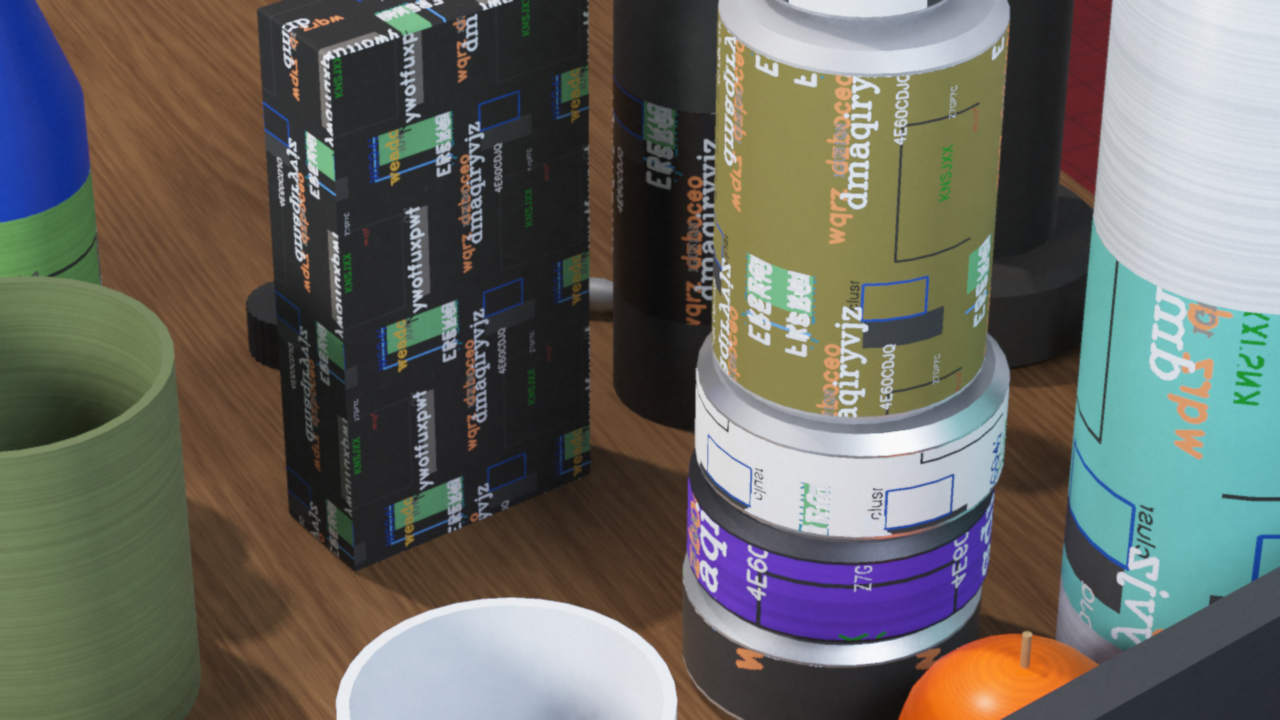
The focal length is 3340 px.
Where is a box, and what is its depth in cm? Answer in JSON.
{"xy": [427, 260], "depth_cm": 96.0}
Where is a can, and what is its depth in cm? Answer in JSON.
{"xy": [855, 206], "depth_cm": 83.8}
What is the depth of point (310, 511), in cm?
101.0
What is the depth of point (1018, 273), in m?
1.079
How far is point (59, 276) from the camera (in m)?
0.965
